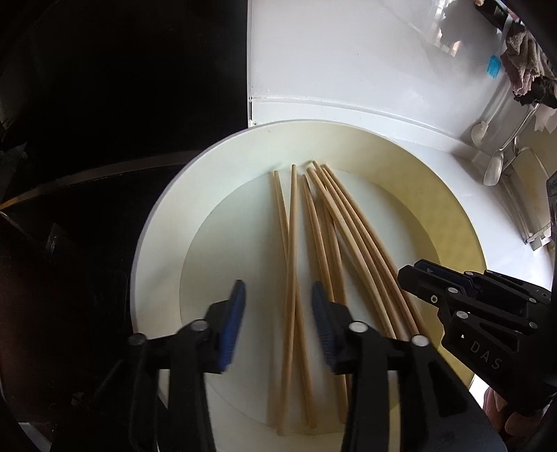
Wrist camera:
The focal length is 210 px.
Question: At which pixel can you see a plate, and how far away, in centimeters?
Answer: 164,223, 13.4 cm

